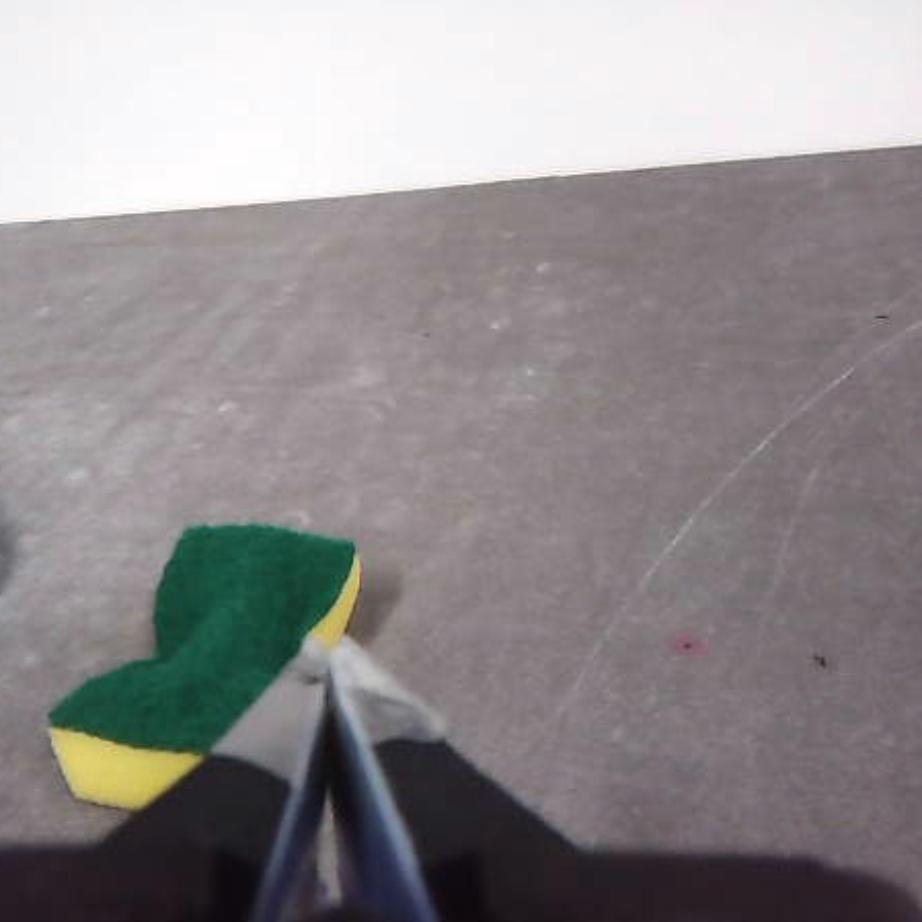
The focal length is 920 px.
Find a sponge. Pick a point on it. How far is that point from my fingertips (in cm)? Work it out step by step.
Where the fingertips would meet: pixel (329, 668), depth ~ 13.4 cm
Sponge: pixel (243, 594), depth ~ 29.9 cm
Ahead = object depth - fingertip depth = 29.9 - 13.4 = 16.5 cm
Right of the fingertips ~ -2.8 cm
Down from the fingertips ~ 0.8 cm
Distance = sqrt(ahead**2 + right**2 + down**2) = sqrt(16.5**2 + (-2.8)**2 + 0.8**2) = 16.8 cm
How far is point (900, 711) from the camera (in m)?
0.264
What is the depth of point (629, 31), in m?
0.678
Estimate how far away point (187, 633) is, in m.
0.293
